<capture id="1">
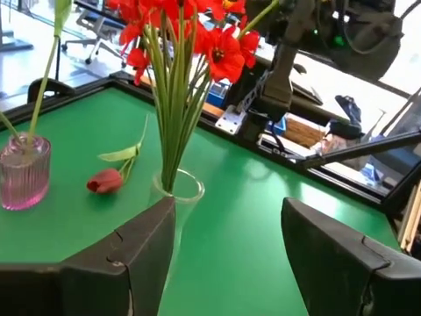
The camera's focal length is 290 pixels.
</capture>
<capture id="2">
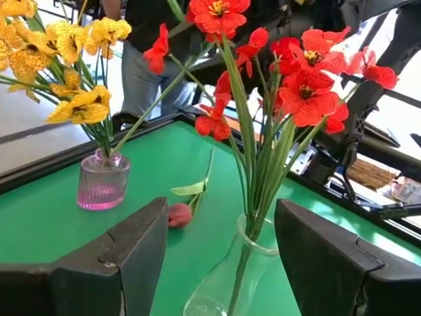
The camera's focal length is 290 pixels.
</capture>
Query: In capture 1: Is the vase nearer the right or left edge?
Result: left
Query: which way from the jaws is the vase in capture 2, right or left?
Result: left
